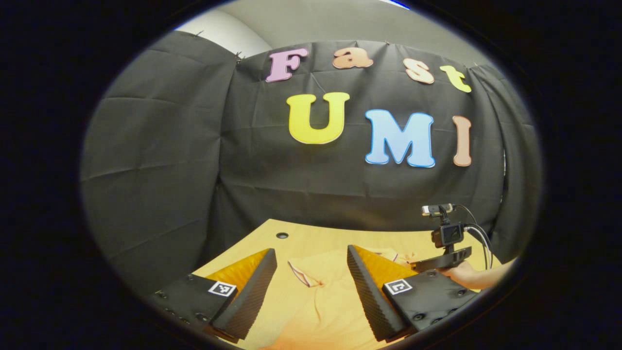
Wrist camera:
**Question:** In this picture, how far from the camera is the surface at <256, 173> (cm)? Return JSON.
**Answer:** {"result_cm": 90}

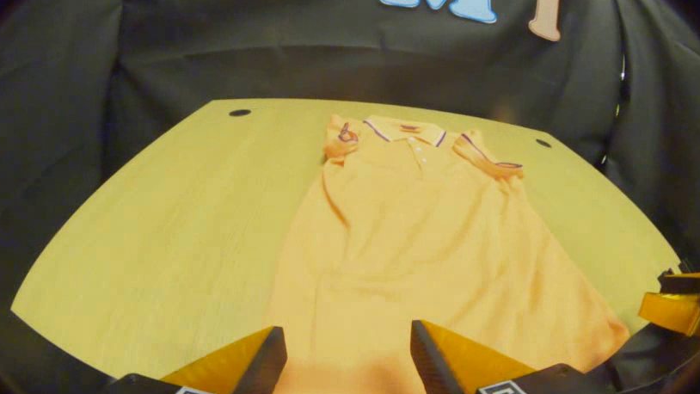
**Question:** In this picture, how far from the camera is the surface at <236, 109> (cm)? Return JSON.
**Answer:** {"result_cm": 70}

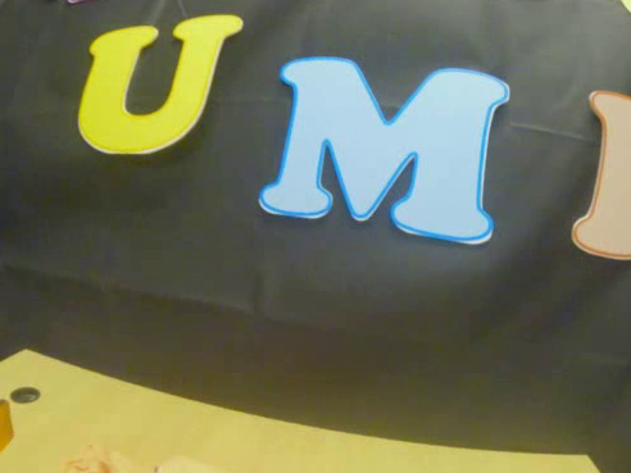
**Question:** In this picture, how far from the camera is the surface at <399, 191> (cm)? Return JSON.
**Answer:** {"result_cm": 59}

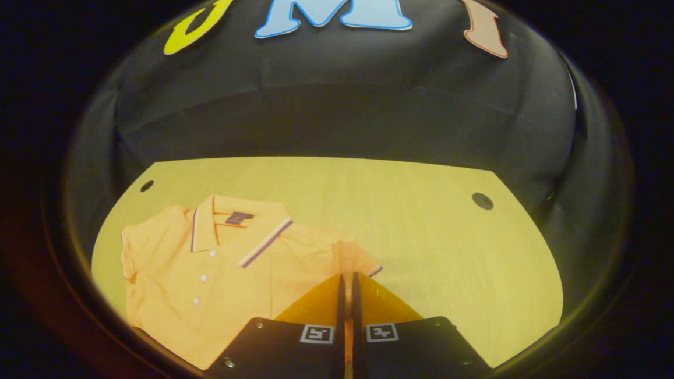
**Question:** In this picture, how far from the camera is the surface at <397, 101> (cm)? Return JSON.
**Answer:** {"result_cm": 34}

